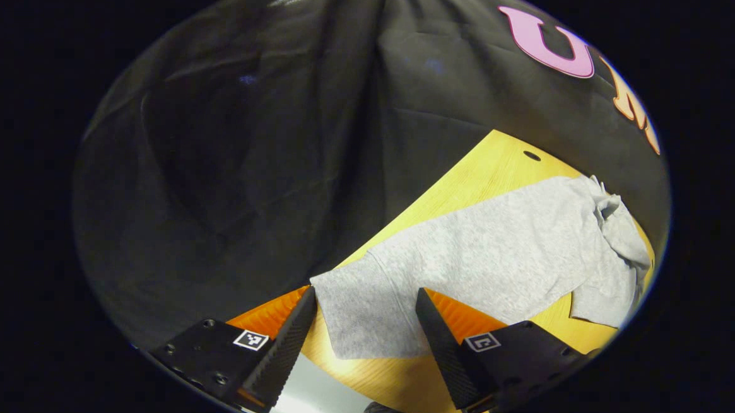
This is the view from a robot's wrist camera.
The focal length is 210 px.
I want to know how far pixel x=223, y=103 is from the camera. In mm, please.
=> 266
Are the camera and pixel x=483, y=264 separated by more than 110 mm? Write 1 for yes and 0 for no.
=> 1
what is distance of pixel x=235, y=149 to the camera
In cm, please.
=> 34.3
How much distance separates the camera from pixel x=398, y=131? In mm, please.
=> 716
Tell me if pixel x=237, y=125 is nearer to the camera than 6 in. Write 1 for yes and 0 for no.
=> 0
